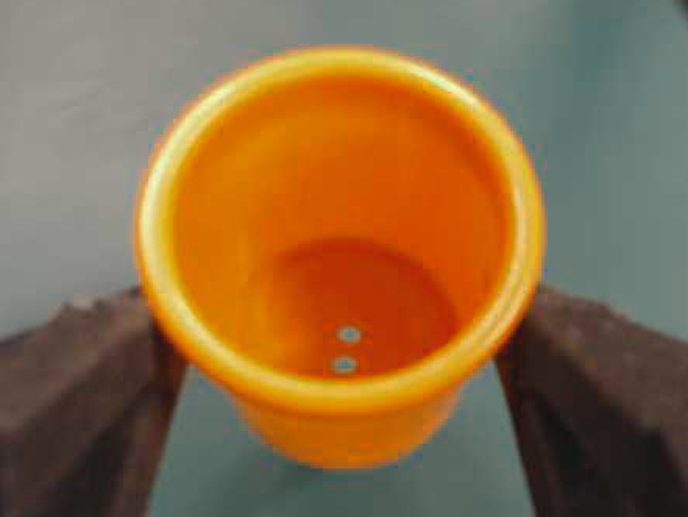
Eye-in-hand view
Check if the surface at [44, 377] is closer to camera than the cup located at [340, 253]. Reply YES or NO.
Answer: YES
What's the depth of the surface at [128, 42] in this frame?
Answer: roughly 24.7 cm
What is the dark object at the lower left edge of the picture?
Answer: A gripper finger
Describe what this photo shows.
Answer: A glossy orange cup-shaped container is seen from above, with its open rim facing the camera. Dark gripper fingers sit on either side of it, and behind it is a plain, blurry grey-green surface.
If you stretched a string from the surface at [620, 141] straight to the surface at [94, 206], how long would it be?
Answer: roughly 12.9 cm
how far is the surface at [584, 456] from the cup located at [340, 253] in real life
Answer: roughly 4.9 cm
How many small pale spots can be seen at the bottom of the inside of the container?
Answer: There are two small pale spots.
